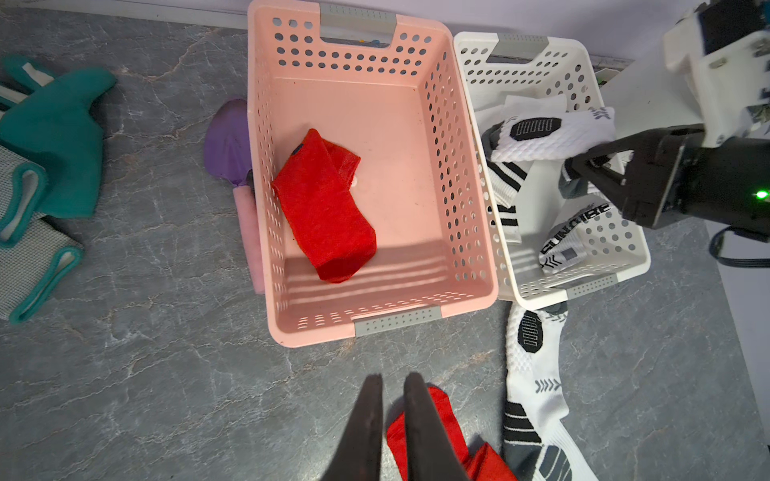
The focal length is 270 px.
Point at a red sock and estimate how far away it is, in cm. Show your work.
Position in the image: (333, 233)
Edges: (302, 142), (358, 269)
Apparent size = sqrt((358 - 302)^2 + (269 - 142)^2) = 139 px
Actual size: about 14.2 cm
Distance from the camera = focal length * actual size / apparent size = 270 * 14.2 / 139 = 27.6 cm
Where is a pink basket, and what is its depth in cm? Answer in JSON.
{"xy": [381, 101], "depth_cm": 35.7}
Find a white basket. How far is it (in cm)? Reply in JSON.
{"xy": [560, 71], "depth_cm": 38.8}
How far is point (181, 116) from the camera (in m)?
0.293
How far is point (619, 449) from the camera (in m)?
0.372
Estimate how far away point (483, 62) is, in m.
0.348
